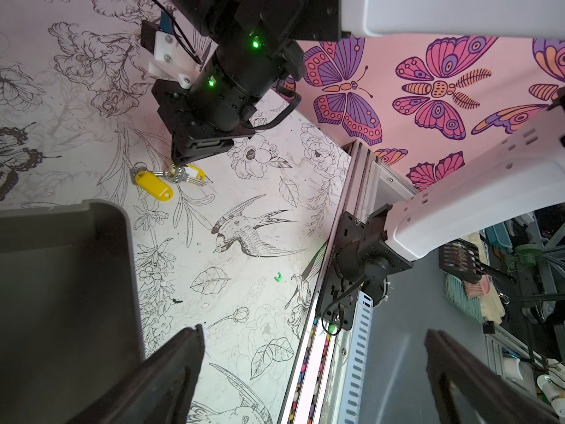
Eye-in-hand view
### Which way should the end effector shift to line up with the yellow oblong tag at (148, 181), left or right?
Left.

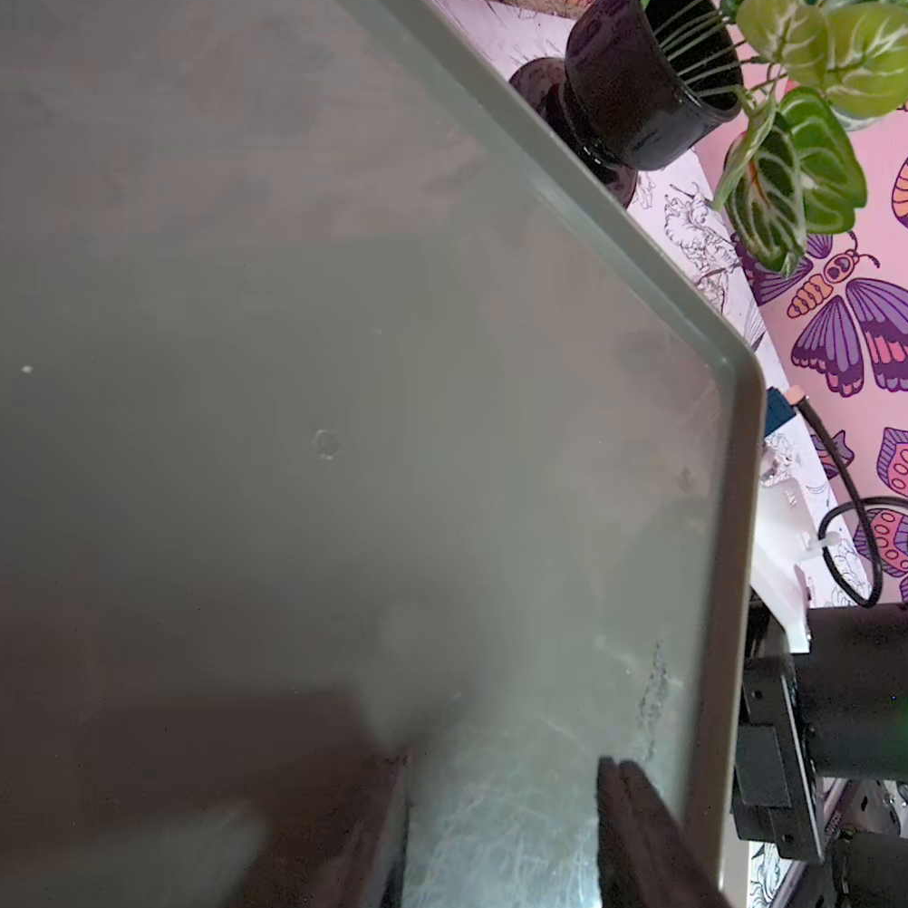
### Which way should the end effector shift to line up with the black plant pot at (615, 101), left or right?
Right.

